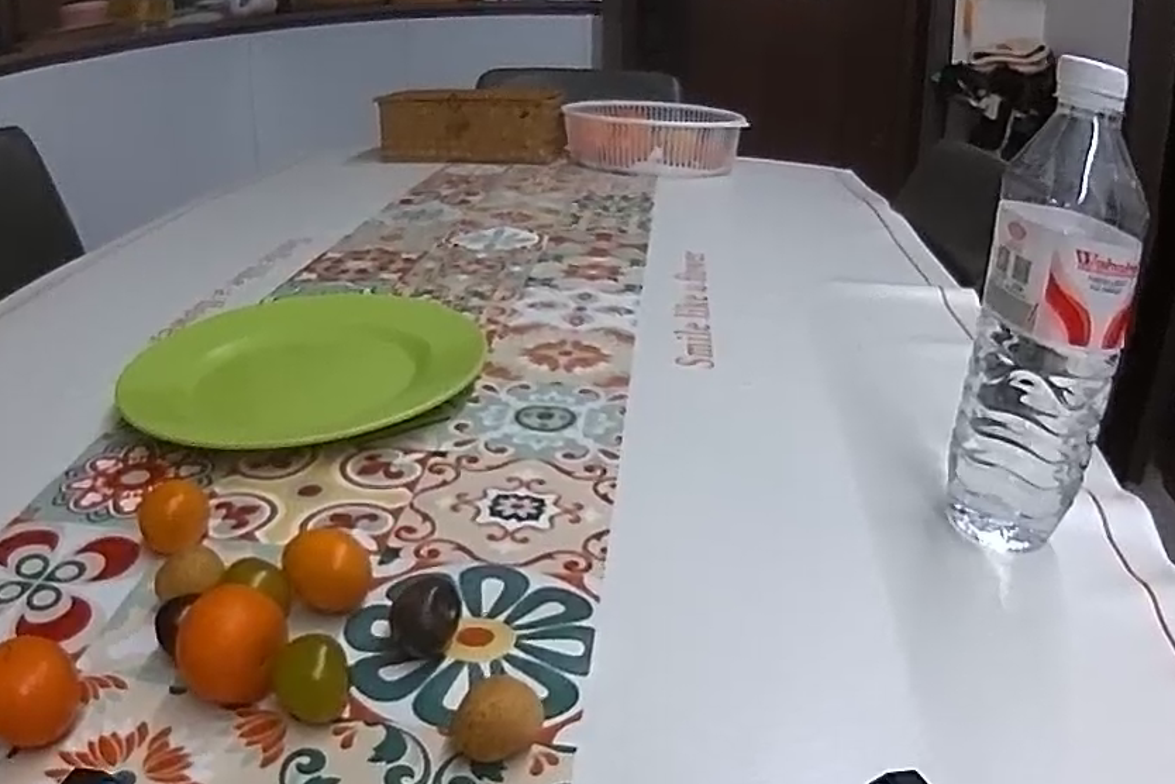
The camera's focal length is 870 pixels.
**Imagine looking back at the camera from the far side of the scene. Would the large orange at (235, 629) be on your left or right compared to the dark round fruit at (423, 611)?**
right

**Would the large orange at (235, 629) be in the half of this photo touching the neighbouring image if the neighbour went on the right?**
no

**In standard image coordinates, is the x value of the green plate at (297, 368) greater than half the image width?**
no

